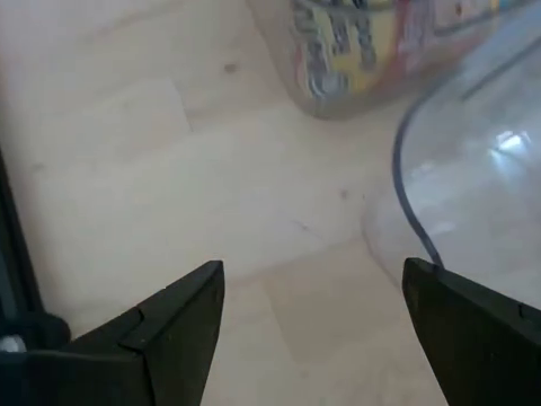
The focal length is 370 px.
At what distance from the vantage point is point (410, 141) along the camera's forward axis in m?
0.214

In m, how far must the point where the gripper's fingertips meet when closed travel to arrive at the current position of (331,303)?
0.102

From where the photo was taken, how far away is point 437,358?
8.7cm

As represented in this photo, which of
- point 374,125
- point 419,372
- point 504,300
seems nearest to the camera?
point 504,300

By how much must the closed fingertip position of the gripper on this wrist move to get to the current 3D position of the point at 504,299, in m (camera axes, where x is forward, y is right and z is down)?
(-0.034, 0.037, 0.000)

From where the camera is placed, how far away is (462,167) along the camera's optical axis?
21.0 centimetres

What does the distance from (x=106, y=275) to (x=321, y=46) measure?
0.558 ft

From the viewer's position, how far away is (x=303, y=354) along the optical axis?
0.199m

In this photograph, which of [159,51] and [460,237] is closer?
[460,237]

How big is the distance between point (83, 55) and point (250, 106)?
0.115 metres

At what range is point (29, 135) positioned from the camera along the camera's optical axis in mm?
230

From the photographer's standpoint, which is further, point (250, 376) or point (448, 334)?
point (250, 376)

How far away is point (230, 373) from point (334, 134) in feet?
0.488

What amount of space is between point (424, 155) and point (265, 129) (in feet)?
0.312

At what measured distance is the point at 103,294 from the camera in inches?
8.32

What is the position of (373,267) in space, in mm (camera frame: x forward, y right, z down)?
(204, 58, 37)

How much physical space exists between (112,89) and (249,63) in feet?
0.290

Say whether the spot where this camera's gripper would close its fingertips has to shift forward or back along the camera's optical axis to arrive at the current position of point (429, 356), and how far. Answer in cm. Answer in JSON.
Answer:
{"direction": "back", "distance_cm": 1.8}

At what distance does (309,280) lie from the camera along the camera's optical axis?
205mm

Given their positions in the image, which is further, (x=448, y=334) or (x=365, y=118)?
(x=365, y=118)

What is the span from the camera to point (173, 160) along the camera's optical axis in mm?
222

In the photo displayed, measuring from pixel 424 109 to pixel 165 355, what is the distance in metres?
0.205

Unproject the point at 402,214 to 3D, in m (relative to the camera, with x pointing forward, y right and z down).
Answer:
(0.208, 0.076, 0.007)

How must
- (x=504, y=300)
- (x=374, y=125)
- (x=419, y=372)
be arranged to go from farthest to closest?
(x=374, y=125)
(x=419, y=372)
(x=504, y=300)

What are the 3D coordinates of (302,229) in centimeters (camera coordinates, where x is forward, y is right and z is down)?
(21.0, 1.9, 1.5)

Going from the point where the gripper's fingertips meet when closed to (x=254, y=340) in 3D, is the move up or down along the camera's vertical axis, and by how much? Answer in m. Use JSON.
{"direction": "down", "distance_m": 0.056}

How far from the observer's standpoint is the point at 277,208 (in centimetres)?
21.3
